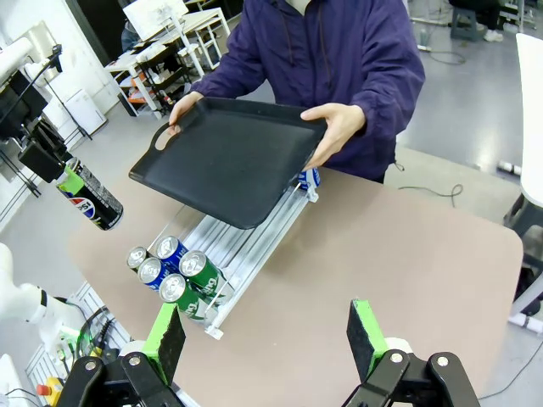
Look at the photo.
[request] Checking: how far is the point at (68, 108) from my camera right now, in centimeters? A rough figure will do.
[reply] 303 cm
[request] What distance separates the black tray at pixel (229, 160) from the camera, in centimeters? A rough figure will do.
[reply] 59 cm
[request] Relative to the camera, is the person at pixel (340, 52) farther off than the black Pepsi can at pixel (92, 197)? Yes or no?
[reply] Yes
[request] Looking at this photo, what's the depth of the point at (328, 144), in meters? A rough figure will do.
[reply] 0.46 m
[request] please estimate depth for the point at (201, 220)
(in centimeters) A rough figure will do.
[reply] 85 cm
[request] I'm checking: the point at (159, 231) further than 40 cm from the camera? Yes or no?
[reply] Yes
